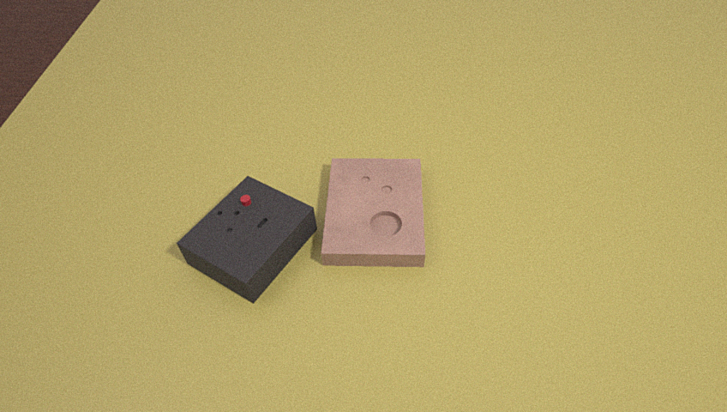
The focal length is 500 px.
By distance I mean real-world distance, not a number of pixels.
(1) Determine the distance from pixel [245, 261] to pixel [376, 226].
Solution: 0.16 m
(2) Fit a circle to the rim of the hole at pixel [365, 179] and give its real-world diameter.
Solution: 0.01 m
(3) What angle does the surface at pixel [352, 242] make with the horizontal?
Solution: 0 deg
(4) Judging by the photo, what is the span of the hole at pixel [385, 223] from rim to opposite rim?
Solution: 0.04 m
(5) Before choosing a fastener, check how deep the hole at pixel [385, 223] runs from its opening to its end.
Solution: 0.01 m
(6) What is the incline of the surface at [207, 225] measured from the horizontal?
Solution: 0 deg
